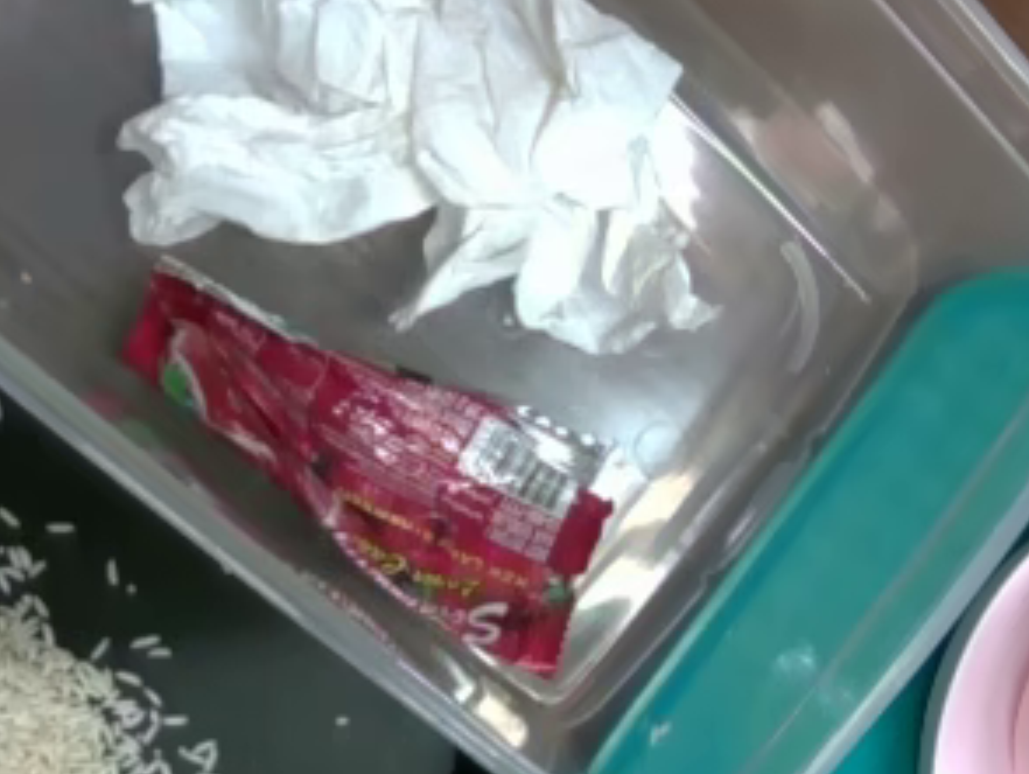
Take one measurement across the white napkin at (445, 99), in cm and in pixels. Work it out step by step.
True size ~ 11.9 cm
Opposite edges: (166, 99), (666, 99)
Size in the image = 666 - 166 = 500 px
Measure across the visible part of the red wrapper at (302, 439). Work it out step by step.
True size ~ 12.9 cm
Opposite edges: (127, 359), (582, 569)
Size in the image = sqrt((582 - 127)**2 + (569 - 359)**2) = 501 px
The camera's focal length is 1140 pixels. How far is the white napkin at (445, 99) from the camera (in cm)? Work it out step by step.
Depth = focal length * true size / size in the image = 1140 * 11.9 / 500 = 27.1 cm
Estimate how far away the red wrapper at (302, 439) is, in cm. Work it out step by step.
Depth = focal length * true size / size in the image = 1140 * 12.9 / 501 = 29.4 cm
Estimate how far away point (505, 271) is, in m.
0.29
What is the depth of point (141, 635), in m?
0.30
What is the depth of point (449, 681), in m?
0.30
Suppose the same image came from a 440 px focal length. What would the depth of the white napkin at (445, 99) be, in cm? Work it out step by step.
Depth = focal length * true size / size in the image = 440 * 11.9 / 500 = 10.5 cm
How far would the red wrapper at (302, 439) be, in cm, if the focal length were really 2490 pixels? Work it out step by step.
Depth = focal length * true size / size in the image = 2490 * 12.9 / 501 = 64.1 cm
